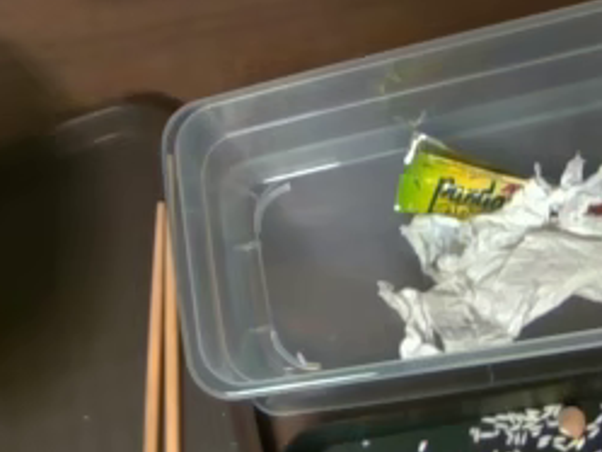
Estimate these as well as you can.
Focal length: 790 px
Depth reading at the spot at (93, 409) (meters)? From the lens, the spot at (93, 409) is about 0.425 m away.
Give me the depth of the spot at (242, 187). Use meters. From where the picture was taken, the spot at (242, 187) is about 0.429 m away.
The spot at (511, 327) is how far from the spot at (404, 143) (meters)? The distance separating the spot at (404, 143) and the spot at (511, 327) is roughly 0.111 m.
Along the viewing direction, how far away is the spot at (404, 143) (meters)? The z-distance from the camera to the spot at (404, 143) is 0.430 m.
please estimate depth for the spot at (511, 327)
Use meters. From where the picture was taken, the spot at (511, 327) is about 0.381 m away.
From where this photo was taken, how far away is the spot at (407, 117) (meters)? From the look of it, the spot at (407, 117) is 0.417 m from the camera.
